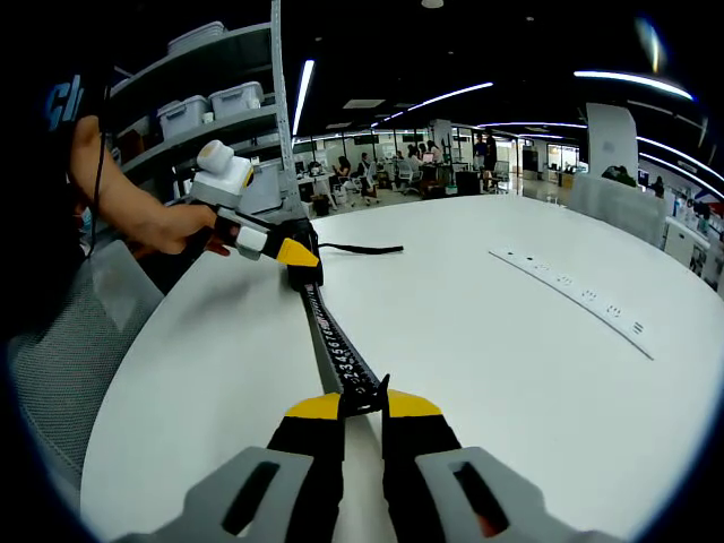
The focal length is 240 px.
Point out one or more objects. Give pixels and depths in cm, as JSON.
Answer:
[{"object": "blade", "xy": [329, 339], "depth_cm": 17.0}]

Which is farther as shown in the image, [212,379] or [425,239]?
[425,239]

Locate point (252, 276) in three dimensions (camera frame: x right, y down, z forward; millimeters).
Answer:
(-187, -6, 366)

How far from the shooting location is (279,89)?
805 mm

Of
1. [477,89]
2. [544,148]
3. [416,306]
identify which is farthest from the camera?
[544,148]

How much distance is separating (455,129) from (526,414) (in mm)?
6734

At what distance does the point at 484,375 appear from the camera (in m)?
0.152

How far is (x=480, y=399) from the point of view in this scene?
0.134 meters

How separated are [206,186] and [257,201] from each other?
1.088m

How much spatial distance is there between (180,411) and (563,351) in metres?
0.335

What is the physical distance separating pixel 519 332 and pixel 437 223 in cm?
36.1

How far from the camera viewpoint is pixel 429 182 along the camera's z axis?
435.3cm

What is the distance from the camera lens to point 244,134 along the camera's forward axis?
1094mm

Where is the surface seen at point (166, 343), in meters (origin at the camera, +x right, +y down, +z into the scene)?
(-0.255, 0.081, 0.220)

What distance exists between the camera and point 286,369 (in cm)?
18.4

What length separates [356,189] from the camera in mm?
4601

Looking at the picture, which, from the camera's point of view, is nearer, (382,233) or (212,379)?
(212,379)

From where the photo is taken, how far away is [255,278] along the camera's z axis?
35.8 cm
